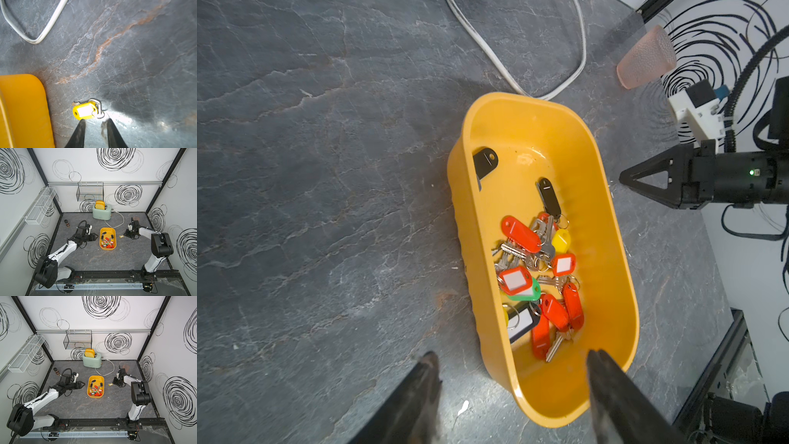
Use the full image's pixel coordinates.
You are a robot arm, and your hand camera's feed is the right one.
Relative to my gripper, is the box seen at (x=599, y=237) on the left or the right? right
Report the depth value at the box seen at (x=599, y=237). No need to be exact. 287 mm
